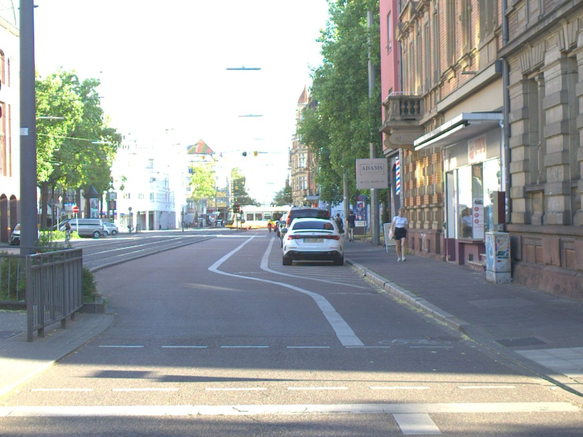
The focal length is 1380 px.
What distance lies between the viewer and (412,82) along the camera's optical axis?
52.9m

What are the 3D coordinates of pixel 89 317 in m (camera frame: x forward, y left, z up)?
(19.59, 2.87, -1.40)

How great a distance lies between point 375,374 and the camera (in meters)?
12.7

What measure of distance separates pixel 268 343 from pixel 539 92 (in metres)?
12.9

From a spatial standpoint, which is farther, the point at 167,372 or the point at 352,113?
the point at 352,113

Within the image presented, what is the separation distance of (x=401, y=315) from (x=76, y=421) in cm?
1185

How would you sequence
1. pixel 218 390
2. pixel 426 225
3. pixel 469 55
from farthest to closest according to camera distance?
1. pixel 426 225
2. pixel 469 55
3. pixel 218 390

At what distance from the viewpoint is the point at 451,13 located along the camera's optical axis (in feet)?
133

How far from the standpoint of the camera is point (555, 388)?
1165 centimetres

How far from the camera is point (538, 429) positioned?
30.7ft

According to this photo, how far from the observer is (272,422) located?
9798 millimetres

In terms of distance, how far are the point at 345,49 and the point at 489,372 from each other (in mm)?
62877

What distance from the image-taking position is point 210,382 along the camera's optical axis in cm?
1222

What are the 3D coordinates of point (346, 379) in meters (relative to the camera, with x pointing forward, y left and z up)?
(12.32, -0.49, -1.43)

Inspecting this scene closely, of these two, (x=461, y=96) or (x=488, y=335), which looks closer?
(x=488, y=335)

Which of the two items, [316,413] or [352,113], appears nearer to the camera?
[316,413]

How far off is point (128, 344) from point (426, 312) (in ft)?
24.0

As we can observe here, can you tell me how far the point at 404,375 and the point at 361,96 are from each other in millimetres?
54279

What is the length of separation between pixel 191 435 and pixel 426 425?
1.64 m

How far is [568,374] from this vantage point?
496 inches

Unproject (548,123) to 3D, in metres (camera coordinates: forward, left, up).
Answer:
(27.23, -5.06, 1.85)

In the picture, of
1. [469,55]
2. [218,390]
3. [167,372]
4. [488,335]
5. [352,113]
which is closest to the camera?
[218,390]

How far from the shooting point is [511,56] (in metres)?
28.8
